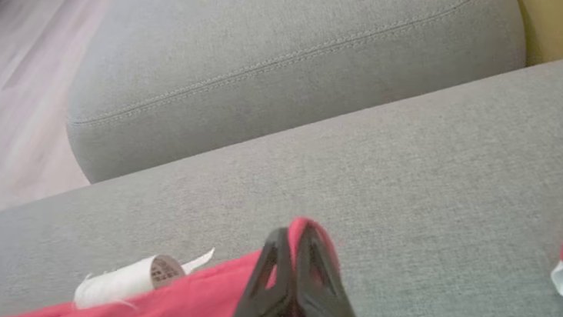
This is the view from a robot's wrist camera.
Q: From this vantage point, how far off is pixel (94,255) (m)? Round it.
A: Roughly 0.24 m.
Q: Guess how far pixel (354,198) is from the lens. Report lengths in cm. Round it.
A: Roughly 21 cm.
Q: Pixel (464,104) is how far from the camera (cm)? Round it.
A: Roughly 25 cm.
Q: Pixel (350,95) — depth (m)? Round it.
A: Roughly 0.40 m.
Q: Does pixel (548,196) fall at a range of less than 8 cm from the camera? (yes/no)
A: No.
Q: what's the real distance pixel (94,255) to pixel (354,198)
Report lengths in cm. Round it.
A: Roughly 17 cm.
